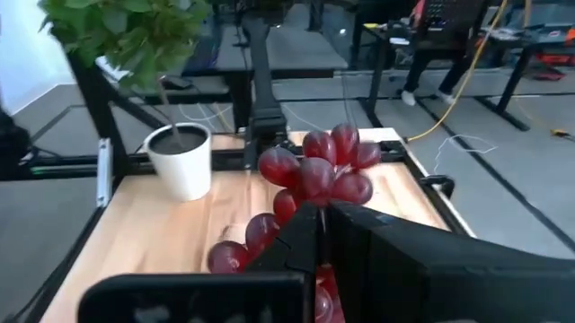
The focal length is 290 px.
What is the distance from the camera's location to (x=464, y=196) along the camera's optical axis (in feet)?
6.749

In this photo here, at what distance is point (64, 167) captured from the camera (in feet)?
2.383

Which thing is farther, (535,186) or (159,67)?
(535,186)

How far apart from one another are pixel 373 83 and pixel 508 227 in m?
1.695

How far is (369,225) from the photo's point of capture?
70mm

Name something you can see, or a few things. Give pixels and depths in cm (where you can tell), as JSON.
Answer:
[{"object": "red grapes", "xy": [235, 256]}, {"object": "white pot", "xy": [181, 160], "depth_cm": 56.9}]

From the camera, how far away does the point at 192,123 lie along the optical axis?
66.7cm

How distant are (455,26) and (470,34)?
0.467 feet

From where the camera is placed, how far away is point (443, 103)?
3335mm

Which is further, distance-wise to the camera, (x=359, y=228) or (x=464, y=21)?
(x=464, y=21)

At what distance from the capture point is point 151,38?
0.424 metres

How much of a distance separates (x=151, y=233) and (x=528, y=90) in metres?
4.645

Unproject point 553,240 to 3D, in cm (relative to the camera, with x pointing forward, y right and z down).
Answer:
(174.3, 158.0, 47.0)

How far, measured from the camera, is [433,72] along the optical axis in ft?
12.140

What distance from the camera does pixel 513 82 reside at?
2.963 meters

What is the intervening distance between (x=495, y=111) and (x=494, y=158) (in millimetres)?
1061

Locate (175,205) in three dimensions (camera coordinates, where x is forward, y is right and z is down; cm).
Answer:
(63.6, -25.6, 9.5)

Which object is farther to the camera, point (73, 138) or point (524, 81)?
point (524, 81)
